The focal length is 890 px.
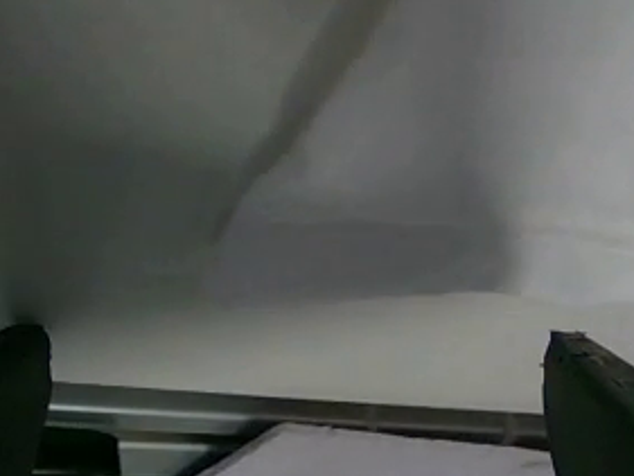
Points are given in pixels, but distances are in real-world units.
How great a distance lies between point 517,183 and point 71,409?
102 millimetres

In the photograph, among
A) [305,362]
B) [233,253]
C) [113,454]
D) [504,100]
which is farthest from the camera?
[113,454]

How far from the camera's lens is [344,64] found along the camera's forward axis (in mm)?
106

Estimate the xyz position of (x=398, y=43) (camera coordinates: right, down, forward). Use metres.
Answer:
(0.010, -0.023, 0.105)

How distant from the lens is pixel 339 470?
0.758 ft

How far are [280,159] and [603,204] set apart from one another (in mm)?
59

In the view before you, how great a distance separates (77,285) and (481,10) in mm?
75

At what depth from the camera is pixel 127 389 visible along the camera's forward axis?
17.9 centimetres

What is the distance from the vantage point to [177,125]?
11.0 cm

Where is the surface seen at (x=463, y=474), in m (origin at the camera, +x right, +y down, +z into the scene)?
(0.043, 0.070, 0.259)

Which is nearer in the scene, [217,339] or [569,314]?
[217,339]

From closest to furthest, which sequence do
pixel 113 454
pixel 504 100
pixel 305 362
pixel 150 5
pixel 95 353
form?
pixel 150 5 < pixel 504 100 < pixel 95 353 < pixel 305 362 < pixel 113 454

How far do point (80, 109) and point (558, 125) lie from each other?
0.213ft

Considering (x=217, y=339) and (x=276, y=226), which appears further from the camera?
(x=217, y=339)

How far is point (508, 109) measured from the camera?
0.120 metres

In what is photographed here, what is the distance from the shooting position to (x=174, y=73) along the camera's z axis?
102 millimetres

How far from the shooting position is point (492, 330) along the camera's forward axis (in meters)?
0.186

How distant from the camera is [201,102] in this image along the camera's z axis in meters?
0.107

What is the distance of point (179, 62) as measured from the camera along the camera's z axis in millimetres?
101

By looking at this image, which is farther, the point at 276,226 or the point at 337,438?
the point at 337,438

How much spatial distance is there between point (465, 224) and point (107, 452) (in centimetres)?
10.5

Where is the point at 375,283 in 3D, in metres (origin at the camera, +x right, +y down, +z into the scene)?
(0.010, 0.008, 0.157)
